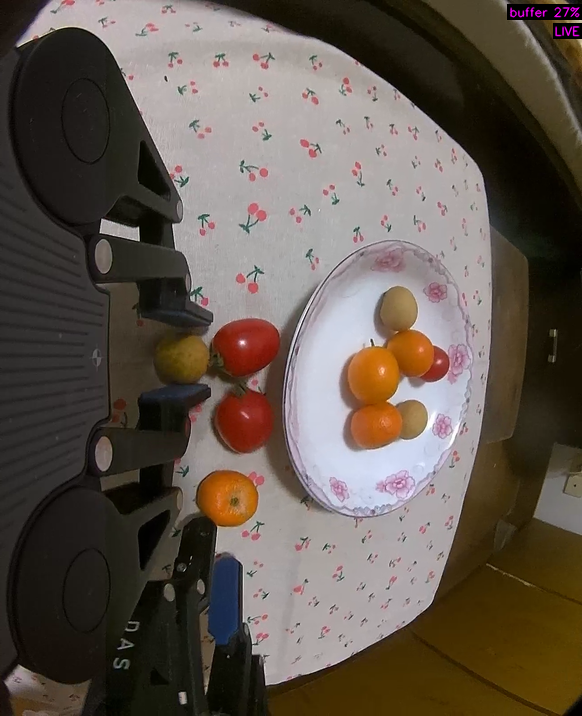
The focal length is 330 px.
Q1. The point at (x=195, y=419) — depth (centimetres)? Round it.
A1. 18 cm

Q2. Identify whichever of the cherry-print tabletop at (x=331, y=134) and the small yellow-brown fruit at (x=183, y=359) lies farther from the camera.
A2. the cherry-print tabletop

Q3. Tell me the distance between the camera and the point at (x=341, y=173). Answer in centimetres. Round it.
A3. 20 cm

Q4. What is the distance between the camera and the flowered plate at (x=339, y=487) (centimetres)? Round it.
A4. 20 cm

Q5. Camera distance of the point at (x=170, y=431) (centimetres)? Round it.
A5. 10 cm

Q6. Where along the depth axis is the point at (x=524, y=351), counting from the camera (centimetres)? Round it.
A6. 40 cm

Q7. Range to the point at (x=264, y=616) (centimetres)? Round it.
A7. 21 cm

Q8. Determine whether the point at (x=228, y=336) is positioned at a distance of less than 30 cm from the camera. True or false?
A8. true

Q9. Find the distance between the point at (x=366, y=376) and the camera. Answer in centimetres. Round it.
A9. 19 cm

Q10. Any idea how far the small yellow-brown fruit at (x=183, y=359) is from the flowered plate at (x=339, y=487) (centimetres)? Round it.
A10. 13 cm

